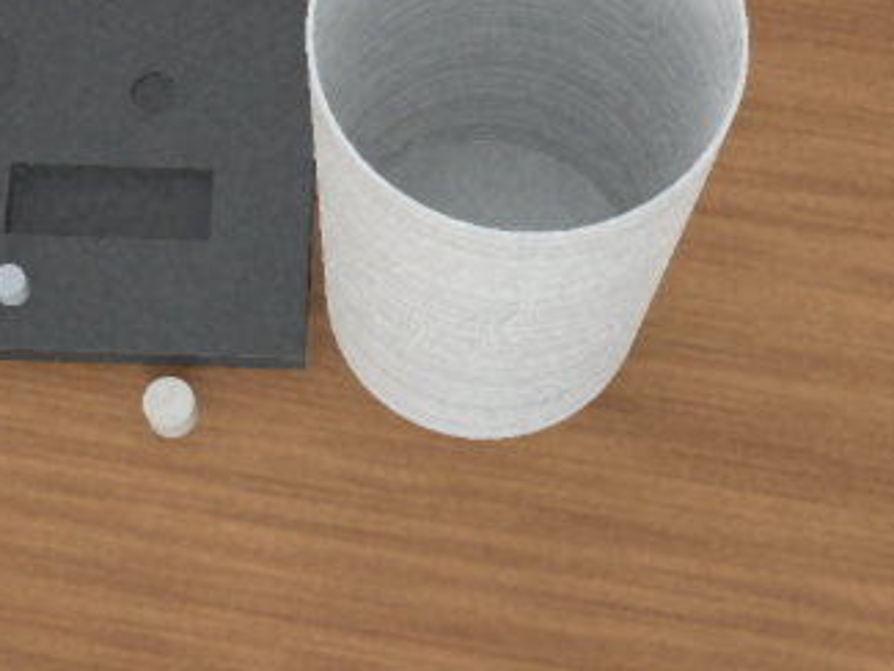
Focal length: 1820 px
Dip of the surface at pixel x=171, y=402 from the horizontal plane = 1 deg
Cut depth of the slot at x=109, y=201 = 9 millimetres
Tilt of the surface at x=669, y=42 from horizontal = 90 deg
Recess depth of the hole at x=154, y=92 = 4 millimetres
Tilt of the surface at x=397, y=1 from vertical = 0 deg
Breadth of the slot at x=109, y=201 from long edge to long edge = 25 millimetres
